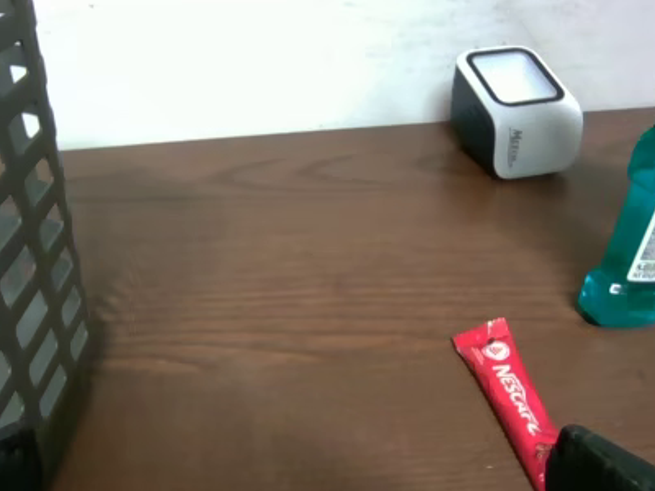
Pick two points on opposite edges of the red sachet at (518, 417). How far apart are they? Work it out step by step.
Physical size: about 2.3 cm
Opposite edges: (502, 426), (541, 405)
Apparent size = sqrt((541 - 502)^2 + (426 - 405)^2) = 44 px
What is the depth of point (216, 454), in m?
0.276
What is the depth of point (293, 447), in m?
0.278
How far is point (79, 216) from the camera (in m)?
0.470
